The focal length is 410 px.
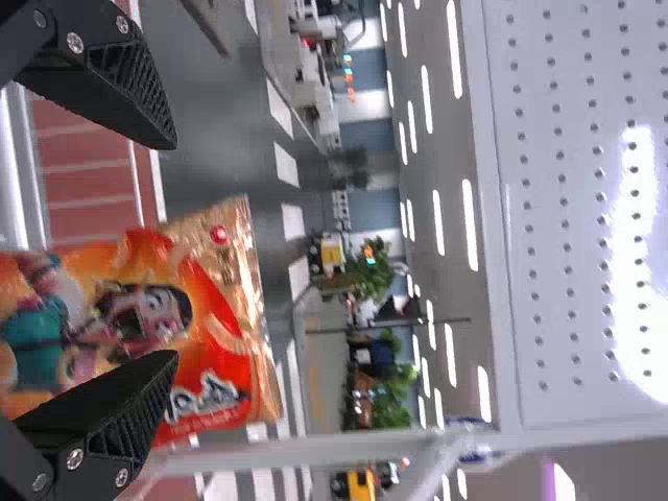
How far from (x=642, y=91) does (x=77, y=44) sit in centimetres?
33.0

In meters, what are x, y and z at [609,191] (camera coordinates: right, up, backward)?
(0.187, 0.039, -0.282)

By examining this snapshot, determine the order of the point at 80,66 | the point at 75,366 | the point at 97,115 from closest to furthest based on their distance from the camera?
1. the point at 80,66
2. the point at 97,115
3. the point at 75,366

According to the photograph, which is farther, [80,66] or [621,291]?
[621,291]

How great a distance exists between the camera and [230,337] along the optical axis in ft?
0.914

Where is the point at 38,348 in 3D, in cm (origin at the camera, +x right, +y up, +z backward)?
(-16.6, -5.5, -22.5)

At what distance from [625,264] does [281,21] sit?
6.444 meters

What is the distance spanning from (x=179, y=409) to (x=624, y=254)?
1.051 ft

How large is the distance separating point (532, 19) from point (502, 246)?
0.517 feet

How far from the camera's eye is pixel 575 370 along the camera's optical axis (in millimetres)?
289

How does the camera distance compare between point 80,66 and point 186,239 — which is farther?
point 186,239

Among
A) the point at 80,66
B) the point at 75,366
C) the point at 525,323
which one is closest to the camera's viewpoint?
the point at 80,66

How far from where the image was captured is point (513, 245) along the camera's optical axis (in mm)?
286

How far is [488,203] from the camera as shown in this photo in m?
0.285

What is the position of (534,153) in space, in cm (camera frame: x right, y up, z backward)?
(13.5, 6.5, -28.2)

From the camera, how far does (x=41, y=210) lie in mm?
300

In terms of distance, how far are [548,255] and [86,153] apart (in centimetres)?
34.1

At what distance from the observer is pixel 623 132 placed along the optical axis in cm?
28.0

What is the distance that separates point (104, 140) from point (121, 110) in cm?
20.7

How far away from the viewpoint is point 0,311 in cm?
22.0

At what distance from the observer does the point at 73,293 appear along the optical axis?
24.2 centimetres

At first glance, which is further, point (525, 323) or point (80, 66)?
point (525, 323)

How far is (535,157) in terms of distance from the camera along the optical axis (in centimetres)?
28.2
